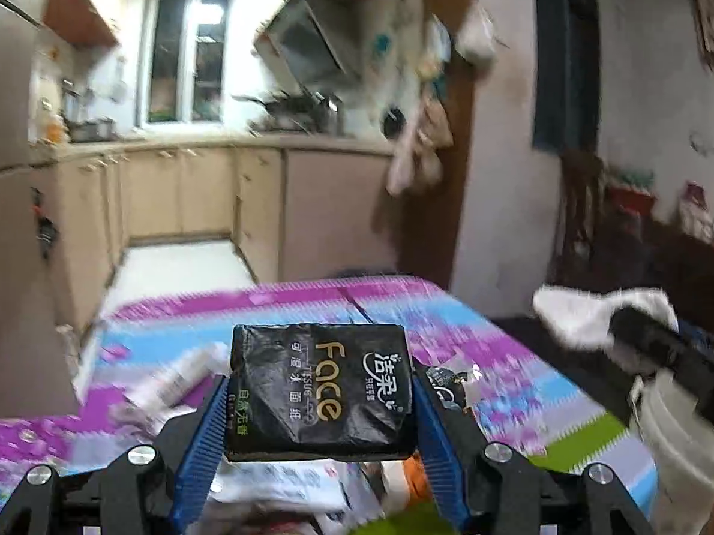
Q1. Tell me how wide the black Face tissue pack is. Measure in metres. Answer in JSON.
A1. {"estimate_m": 0.059}

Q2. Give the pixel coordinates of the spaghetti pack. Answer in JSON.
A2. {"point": null}

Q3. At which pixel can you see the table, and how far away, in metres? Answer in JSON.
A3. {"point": [36, 456], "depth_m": 0.295}

